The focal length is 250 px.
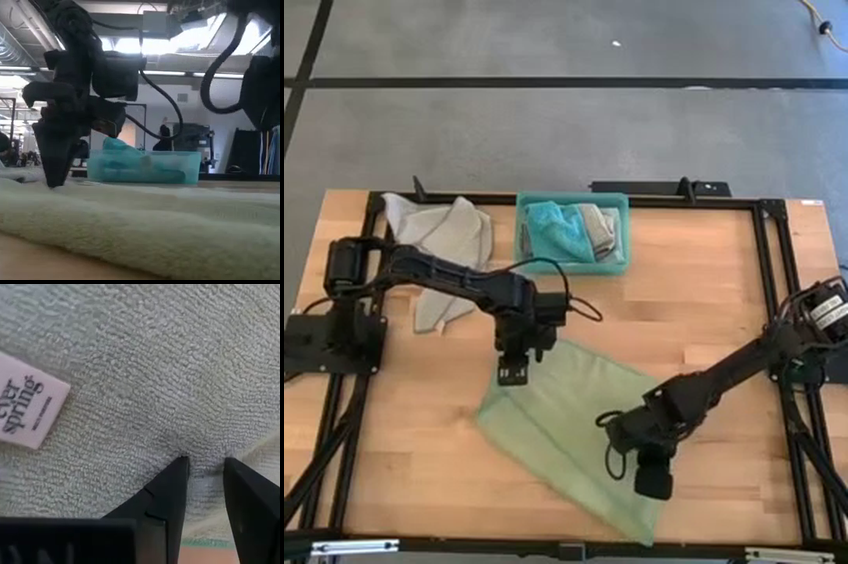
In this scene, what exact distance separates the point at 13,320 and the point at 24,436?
0.116 ft

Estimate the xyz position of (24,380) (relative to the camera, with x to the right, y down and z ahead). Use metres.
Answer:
(-0.035, -0.013, 0.083)

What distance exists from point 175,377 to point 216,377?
0.052 feet

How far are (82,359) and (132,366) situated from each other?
0.02 meters

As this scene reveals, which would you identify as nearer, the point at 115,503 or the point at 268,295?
the point at 268,295

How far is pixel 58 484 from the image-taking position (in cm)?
9.7

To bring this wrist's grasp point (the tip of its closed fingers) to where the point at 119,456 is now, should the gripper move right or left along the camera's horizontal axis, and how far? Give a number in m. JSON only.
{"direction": "left", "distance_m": 0.036}

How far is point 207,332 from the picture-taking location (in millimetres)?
85

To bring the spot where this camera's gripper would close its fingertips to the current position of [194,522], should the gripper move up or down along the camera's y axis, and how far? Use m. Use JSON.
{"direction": "down", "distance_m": 0.026}

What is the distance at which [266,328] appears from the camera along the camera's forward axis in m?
0.09

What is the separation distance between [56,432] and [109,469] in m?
0.02

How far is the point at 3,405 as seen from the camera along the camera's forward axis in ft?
0.28

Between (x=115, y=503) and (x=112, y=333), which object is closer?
(x=112, y=333)

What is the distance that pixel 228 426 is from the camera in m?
0.10

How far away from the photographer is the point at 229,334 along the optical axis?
0.09 metres

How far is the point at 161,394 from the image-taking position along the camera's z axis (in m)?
0.09

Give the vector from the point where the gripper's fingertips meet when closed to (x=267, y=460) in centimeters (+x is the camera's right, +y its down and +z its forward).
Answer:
(3.2, -0.3, 0.5)

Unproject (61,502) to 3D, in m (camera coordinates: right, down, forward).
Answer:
(-0.029, 0.030, 0.100)

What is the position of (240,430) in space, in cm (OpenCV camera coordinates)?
(4.2, 0.3, 10.1)

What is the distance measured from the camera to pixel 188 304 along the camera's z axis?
81 mm

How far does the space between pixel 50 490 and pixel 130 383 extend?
0.160 ft

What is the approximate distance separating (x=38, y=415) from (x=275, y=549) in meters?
0.08

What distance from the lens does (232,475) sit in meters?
0.09

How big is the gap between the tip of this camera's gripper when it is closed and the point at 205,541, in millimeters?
41
